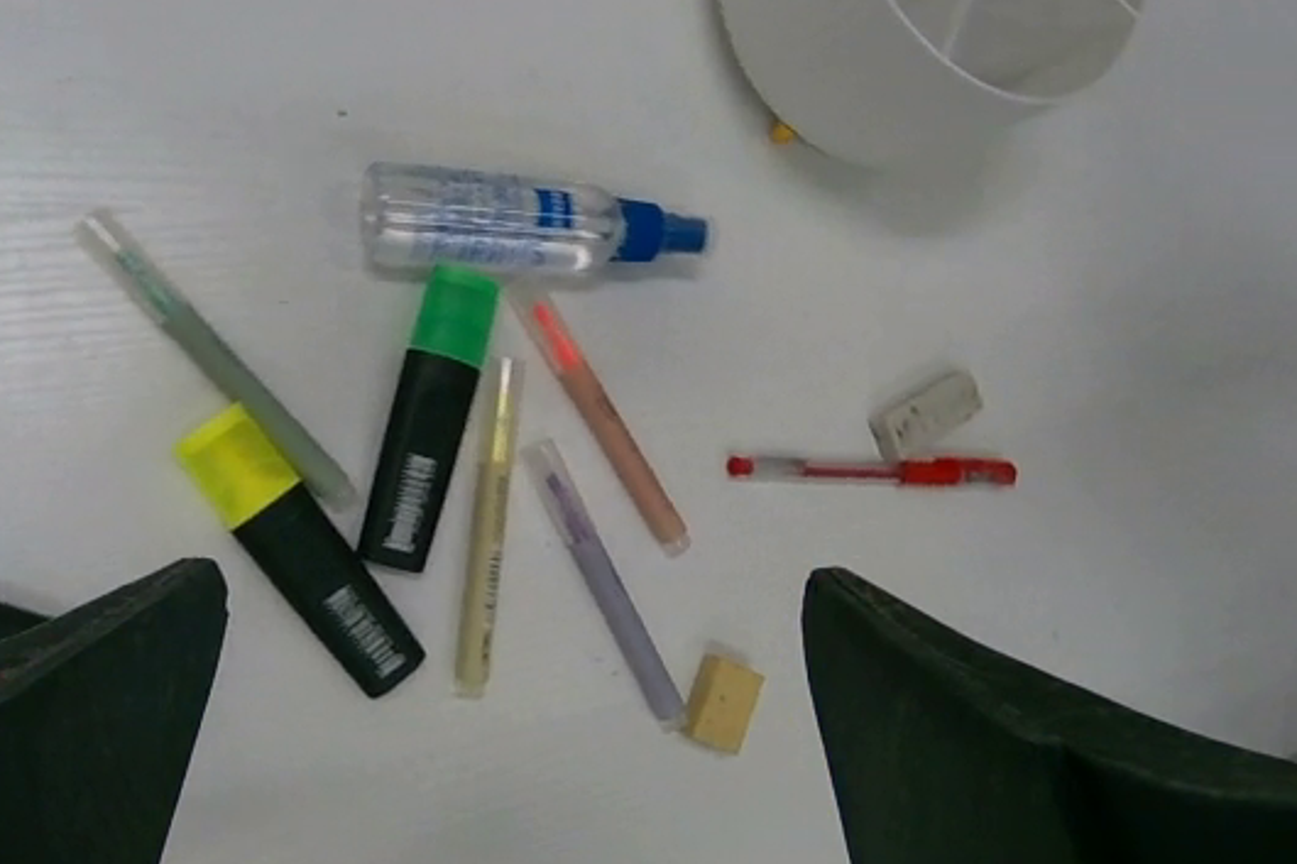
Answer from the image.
Prompt: How far apart, point to point, are the beige eraser at column 725, row 696 and the red pen at column 752, row 468?
(A) 8.9 cm
(B) 4.2 cm
Response: A

Prompt: the beige eraser at column 725, row 696 how wide
(A) 6.0 cm
(B) 2.4 cm
(C) 3.8 cm
Response: B

Prompt: Along the viewing direction, how far away is the red pen at column 752, row 468?
(A) 37.9 cm
(B) 19.4 cm
(C) 74.2 cm
(D) 145.2 cm
Response: A

